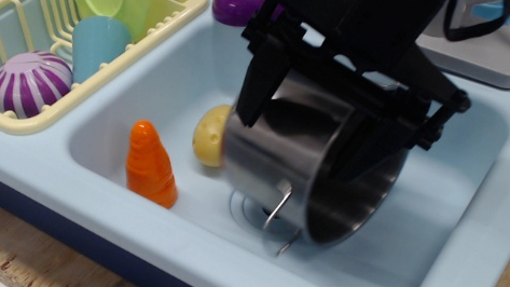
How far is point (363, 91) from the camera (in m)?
0.30
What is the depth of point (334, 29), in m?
0.28
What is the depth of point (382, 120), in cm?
30.2
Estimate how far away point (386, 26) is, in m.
0.27
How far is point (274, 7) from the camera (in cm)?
28.9
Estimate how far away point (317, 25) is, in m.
0.28
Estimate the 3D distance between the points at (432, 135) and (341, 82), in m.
0.05
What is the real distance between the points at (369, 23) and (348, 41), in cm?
1.2
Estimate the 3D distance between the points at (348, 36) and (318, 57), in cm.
2.4
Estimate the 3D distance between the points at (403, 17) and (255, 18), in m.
0.07
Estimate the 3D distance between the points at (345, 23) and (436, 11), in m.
0.04
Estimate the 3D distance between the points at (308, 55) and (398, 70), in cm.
4.0
